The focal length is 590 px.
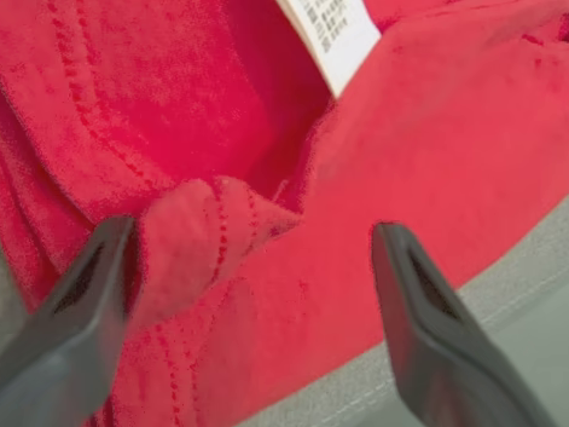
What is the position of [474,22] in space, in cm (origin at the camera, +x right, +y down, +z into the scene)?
(5.4, -5.5, 17.4)

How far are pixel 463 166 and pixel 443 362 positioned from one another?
13.4cm

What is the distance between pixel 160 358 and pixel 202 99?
2.14 inches

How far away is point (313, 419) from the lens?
0.561 feet

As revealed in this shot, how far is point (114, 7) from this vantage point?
0.11 m

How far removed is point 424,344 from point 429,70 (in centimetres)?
10.2

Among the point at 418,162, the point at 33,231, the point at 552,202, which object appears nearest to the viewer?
the point at 33,231

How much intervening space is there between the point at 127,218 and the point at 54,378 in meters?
0.03

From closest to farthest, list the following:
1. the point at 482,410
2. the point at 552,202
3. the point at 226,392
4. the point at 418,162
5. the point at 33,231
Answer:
the point at 482,410
the point at 33,231
the point at 226,392
the point at 418,162
the point at 552,202

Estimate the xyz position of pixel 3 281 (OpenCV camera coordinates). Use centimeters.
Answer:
(-5.1, 1.2, 10.3)

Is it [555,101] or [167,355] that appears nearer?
[167,355]

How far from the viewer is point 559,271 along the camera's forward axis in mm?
299

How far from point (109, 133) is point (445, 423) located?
0.08 metres

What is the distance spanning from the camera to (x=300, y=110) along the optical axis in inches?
5.55

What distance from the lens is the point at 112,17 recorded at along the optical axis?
0.11 m

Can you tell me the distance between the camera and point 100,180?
10.3 cm

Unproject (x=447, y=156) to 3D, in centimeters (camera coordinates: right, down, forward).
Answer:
(5.3, -1.9, 19.8)

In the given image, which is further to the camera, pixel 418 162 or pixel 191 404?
pixel 418 162

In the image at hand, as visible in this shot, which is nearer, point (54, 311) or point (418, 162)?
point (54, 311)

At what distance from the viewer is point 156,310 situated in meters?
0.10

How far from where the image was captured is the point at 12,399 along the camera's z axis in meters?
0.07

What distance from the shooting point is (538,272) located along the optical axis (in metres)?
0.28
